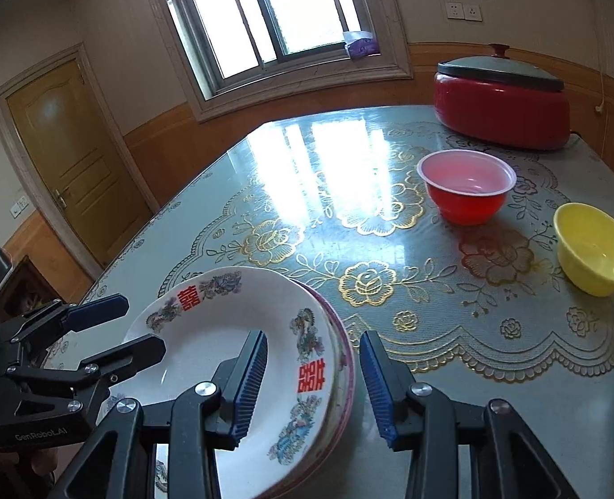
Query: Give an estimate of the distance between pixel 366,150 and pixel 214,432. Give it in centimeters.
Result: 50.7 centimeters
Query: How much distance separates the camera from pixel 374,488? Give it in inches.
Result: 4.8 inches
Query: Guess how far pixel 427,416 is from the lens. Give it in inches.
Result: 2.4 inches
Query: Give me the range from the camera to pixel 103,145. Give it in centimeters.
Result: 198.3 centimeters
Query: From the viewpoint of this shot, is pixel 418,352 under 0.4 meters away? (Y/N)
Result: Y
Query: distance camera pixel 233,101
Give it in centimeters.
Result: 154.6 centimeters
